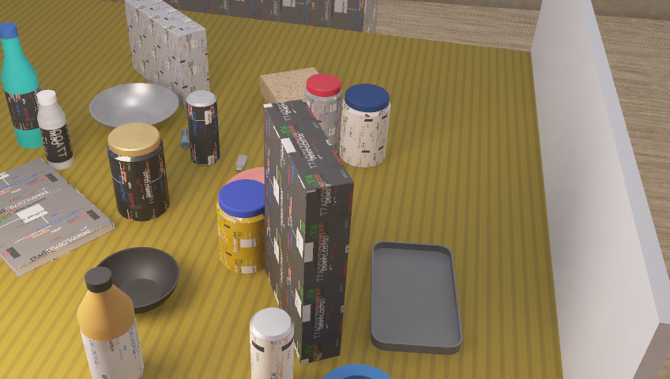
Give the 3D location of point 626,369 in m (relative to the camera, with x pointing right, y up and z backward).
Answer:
(0.295, -0.182, -0.732)

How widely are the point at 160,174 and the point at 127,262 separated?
6.23 inches

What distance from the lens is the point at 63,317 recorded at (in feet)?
3.37

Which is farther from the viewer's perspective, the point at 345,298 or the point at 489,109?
the point at 489,109

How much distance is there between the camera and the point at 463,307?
3.538 feet

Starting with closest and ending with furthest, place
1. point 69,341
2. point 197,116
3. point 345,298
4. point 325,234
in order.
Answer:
point 325,234
point 69,341
point 345,298
point 197,116

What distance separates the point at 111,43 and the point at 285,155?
997 mm

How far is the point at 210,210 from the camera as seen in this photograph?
4.030ft

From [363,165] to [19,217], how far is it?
1.948ft

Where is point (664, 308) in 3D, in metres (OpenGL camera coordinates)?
(0.308, -0.111, -0.673)

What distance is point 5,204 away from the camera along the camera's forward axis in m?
1.19

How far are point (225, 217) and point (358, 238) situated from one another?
24.6 centimetres

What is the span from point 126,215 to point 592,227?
72.2 cm

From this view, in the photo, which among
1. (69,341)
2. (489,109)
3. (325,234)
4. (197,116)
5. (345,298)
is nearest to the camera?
(325,234)

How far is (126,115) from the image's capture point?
144.3 cm

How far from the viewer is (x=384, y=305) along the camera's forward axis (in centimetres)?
106.9

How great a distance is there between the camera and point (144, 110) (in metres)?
1.46

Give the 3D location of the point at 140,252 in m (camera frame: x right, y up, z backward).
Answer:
(-0.293, -0.095, -1.087)

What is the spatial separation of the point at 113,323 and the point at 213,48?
984 mm

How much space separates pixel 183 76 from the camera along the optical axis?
1.44m

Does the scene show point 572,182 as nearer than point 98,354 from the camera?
No

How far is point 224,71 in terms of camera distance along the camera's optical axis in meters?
1.61
